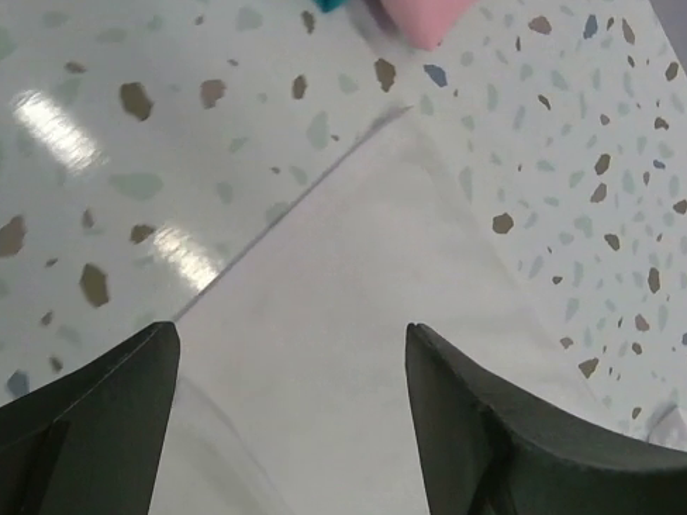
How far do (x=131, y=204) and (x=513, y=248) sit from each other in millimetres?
252

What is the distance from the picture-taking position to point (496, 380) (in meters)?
0.103

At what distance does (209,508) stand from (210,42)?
24.3 centimetres

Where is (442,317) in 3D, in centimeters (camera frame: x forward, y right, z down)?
(35.6, 6.3, 3.8)

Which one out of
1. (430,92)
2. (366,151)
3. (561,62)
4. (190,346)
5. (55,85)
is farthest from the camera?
(561,62)

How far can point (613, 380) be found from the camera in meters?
0.440

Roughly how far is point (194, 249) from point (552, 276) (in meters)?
0.259

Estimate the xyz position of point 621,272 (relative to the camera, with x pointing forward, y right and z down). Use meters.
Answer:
(0.439, 0.218, 0.011)

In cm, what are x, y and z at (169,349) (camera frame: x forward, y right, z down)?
(13.8, -4.4, 2.3)

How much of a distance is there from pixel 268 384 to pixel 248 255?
0.072 m

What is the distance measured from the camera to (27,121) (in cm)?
24.0

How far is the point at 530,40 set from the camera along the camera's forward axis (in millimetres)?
384

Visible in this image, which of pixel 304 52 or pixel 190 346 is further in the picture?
pixel 304 52

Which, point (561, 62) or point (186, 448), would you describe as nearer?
point (186, 448)

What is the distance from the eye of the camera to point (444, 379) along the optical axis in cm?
10.7

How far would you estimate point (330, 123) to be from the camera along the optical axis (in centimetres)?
31.2

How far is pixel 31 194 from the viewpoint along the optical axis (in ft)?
0.792

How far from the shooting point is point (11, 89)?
236 millimetres

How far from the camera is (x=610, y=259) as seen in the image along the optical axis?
433 millimetres

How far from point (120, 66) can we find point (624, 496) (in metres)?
0.272

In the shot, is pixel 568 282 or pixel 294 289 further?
pixel 568 282

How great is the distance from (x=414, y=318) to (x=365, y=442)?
3.17 inches

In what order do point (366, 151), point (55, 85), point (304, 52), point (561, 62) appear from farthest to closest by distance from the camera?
point (561, 62) → point (366, 151) → point (304, 52) → point (55, 85)
